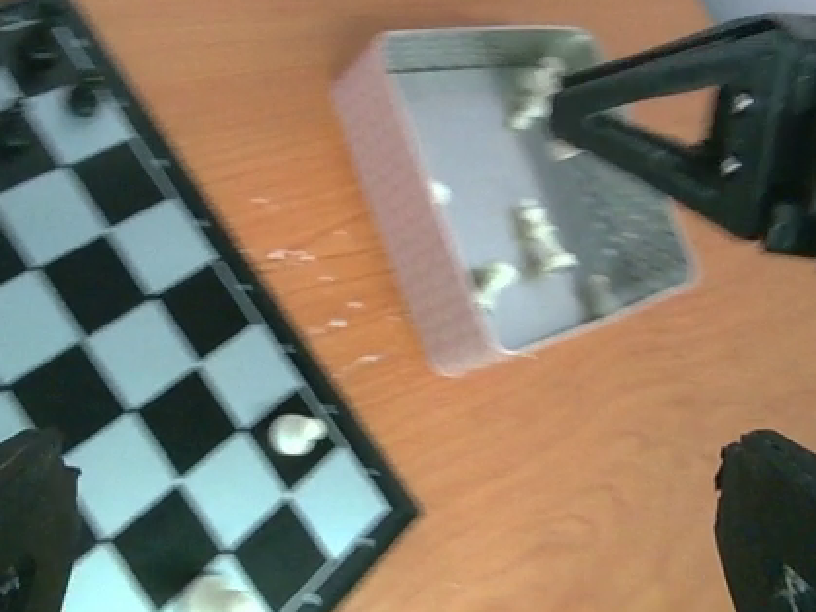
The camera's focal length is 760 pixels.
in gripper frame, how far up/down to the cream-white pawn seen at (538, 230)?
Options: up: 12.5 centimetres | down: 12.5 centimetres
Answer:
down: 12.5 centimetres
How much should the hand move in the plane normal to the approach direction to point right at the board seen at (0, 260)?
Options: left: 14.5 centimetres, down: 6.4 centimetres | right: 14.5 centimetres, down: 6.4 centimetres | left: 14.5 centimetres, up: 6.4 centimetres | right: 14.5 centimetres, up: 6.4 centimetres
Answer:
left: 14.5 centimetres, down: 6.4 centimetres
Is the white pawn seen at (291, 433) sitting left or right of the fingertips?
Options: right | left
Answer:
left
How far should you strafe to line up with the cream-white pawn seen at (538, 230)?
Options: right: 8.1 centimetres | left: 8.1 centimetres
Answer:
right: 8.1 centimetres
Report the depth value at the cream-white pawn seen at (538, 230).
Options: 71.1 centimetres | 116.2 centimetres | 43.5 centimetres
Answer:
43.5 centimetres
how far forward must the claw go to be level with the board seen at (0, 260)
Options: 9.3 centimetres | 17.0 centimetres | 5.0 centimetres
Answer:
17.0 centimetres
